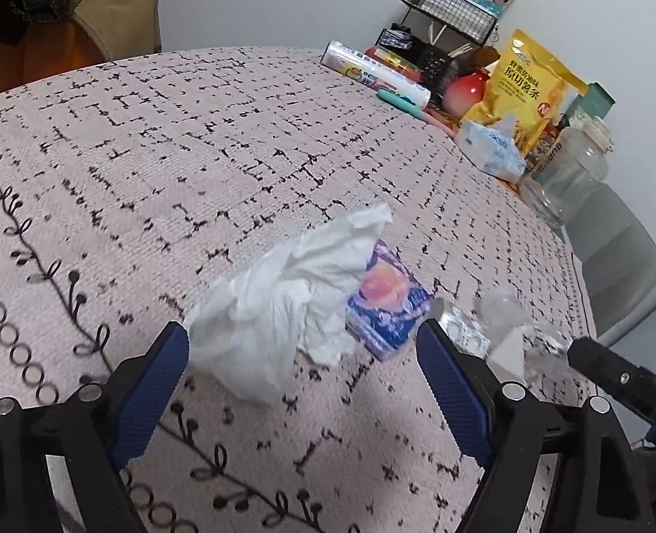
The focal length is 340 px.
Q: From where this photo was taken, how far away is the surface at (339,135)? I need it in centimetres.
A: 34 centimetres.
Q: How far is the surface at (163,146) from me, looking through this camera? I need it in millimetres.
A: 210 millimetres.
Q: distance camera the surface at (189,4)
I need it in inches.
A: 42 inches.
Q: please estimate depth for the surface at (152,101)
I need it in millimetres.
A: 239 millimetres.
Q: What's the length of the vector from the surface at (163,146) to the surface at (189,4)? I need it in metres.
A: 1.45 metres.
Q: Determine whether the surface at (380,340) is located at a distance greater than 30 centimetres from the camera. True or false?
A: False.
